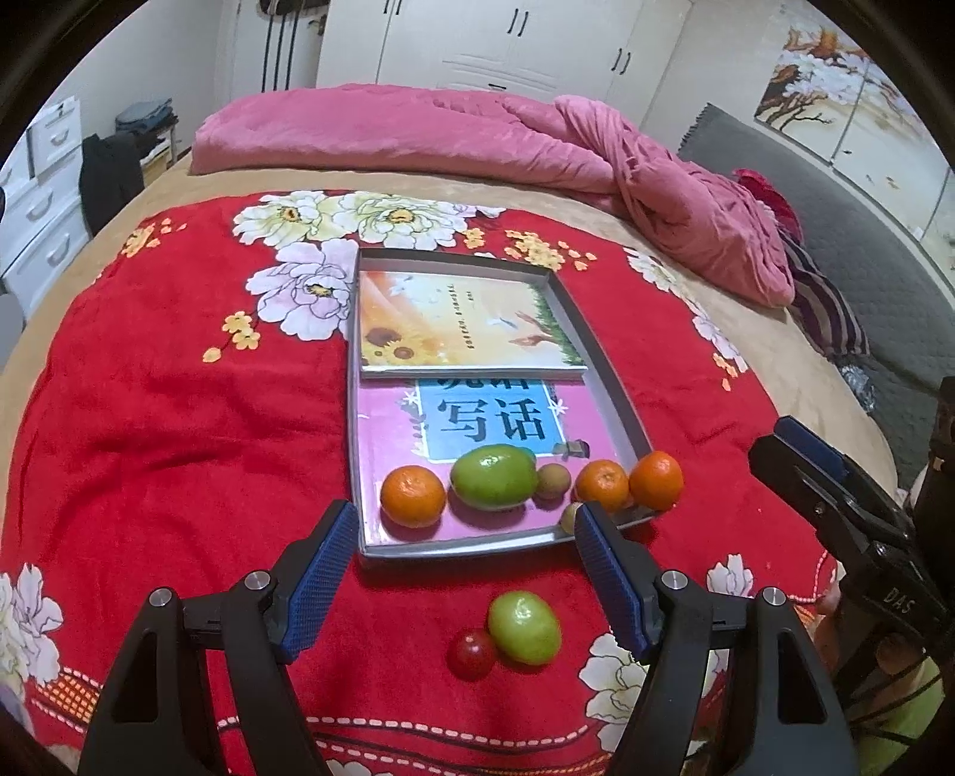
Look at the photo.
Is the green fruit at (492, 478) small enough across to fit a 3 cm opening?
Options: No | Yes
No
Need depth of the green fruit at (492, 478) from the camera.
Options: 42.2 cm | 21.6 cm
21.6 cm
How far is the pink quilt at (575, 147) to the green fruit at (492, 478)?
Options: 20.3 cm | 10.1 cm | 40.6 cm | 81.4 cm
81.4 cm
